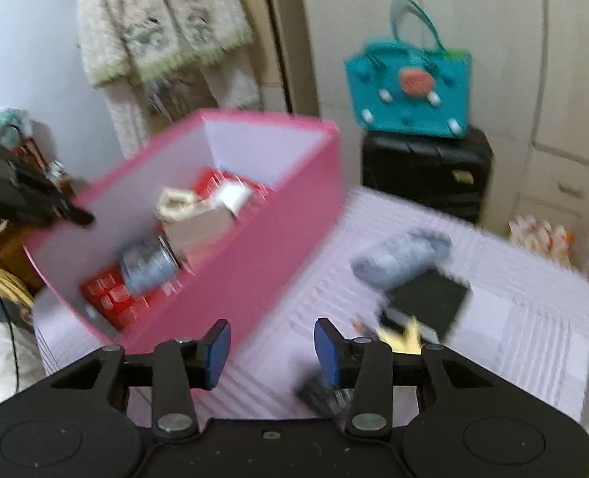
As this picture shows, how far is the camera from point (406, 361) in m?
0.086

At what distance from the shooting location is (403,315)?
247mm

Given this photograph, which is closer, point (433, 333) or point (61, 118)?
point (433, 333)

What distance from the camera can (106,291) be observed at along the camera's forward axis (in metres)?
0.315

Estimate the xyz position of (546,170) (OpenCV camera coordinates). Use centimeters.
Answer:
(79.3, -22.1, 78.8)

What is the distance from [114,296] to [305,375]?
0.215 m

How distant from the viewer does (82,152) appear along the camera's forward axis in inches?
51.74

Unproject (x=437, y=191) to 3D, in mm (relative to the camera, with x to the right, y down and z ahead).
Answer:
(379, -128, 811)

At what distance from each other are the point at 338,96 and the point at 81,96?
3.822ft

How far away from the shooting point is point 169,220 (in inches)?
15.08

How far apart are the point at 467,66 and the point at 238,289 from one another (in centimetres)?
76.1

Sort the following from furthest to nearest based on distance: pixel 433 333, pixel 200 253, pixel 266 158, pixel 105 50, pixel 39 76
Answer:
pixel 39 76, pixel 105 50, pixel 266 158, pixel 200 253, pixel 433 333

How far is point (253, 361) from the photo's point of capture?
26.9cm

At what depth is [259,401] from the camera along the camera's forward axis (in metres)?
0.241

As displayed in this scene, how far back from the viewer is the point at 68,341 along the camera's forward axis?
297mm

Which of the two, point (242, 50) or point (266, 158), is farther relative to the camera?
point (242, 50)

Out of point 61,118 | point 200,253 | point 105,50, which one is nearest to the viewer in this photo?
point 200,253

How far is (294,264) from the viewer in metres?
0.322

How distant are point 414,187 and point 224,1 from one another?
0.857 metres

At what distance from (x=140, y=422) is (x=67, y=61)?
1555 mm

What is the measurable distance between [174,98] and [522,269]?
1.596 meters

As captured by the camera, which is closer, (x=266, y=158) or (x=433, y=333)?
(x=433, y=333)

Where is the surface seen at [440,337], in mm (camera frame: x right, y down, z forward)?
(115, 74, 229)
